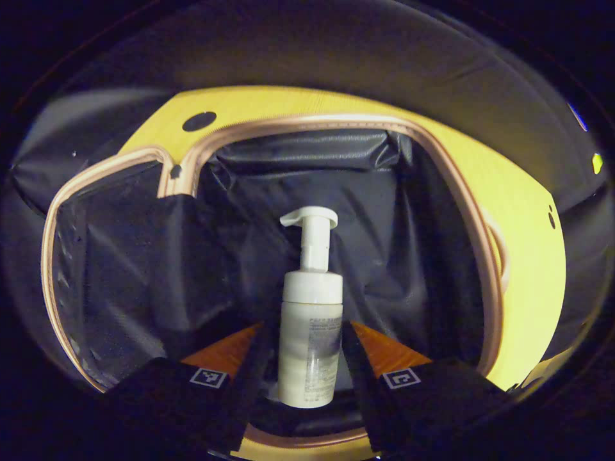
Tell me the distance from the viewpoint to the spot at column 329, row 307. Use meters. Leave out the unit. 0.121
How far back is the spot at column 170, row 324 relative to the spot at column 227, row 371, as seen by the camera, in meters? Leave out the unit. 0.030
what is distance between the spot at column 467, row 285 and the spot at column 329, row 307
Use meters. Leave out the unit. 0.115
